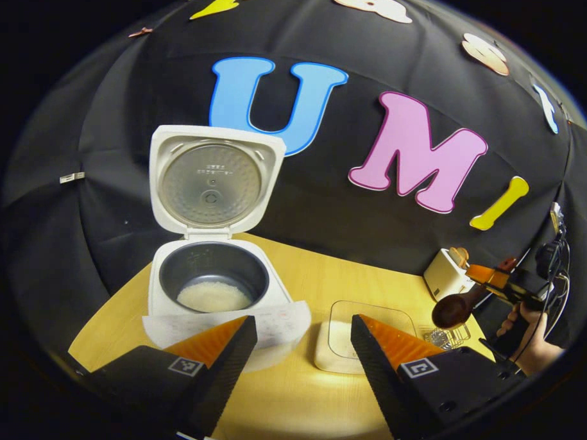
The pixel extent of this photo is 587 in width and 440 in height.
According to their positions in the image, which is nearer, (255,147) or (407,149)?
(255,147)

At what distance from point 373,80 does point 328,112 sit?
0.148m

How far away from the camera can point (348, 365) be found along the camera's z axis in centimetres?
27.8

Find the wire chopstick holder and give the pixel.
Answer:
(447, 337)

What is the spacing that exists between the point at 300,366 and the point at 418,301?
0.525 m

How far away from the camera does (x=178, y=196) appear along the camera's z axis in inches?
13.61

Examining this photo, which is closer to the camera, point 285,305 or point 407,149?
point 285,305

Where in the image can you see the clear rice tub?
(344, 338)

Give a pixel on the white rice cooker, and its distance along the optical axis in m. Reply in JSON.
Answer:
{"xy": [210, 276], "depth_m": 0.442}

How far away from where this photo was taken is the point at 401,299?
1.949ft

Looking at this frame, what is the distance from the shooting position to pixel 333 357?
28.1 cm

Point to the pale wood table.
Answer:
[293,402]

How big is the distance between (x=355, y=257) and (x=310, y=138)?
0.494m

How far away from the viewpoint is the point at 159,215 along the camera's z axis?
1.122 feet

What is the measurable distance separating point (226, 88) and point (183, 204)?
345 millimetres

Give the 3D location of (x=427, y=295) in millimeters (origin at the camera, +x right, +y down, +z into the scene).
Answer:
(527, 335, 636)

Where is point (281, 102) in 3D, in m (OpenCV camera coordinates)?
(-0.032, -0.318, 0.419)

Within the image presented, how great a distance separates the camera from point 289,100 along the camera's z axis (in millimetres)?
413

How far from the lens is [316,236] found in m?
0.687

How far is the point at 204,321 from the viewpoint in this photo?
0.203m

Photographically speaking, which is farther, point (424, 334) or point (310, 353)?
point (424, 334)
